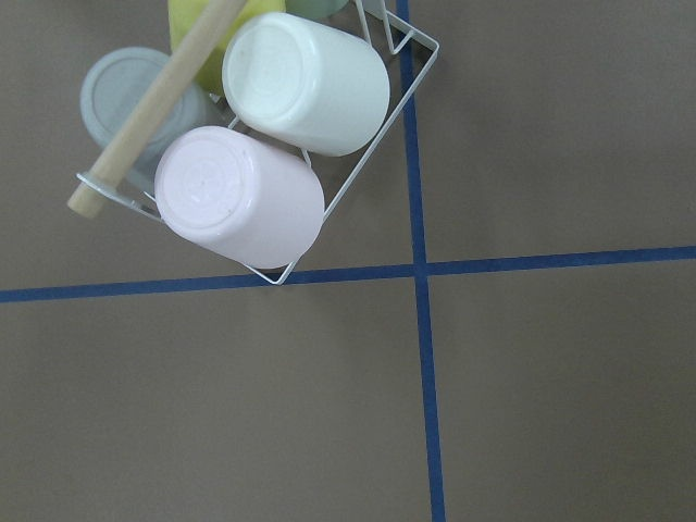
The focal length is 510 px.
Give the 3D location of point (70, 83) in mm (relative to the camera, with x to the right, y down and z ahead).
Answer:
(-235, -153, 426)

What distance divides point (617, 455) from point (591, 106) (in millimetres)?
265

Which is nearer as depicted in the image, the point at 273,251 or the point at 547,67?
the point at 273,251

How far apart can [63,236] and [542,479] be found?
0.421m

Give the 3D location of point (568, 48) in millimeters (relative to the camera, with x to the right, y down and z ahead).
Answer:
(173, -170, 398)

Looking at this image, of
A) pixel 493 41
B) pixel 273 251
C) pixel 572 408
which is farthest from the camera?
pixel 493 41

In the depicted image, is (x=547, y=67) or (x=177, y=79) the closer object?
(x=177, y=79)

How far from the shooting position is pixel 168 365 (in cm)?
40.0

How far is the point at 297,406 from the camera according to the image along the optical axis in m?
0.390

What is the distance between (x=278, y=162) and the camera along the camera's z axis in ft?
0.864

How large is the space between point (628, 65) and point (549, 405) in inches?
10.60

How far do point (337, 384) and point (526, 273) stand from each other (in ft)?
0.551

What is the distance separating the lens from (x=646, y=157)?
1.269 feet

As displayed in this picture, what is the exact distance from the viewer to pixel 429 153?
400mm

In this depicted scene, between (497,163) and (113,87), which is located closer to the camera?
(113,87)

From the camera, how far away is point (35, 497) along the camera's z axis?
0.399 meters

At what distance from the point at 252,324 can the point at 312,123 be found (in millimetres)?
191

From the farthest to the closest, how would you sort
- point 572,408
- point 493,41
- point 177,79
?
point 493,41 → point 572,408 → point 177,79

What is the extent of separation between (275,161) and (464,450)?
0.258 metres

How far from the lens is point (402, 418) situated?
384mm

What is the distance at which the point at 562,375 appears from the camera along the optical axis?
37.8cm

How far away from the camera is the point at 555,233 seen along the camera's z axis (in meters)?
0.387

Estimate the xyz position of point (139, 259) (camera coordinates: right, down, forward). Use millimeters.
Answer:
(-169, -4, 409)
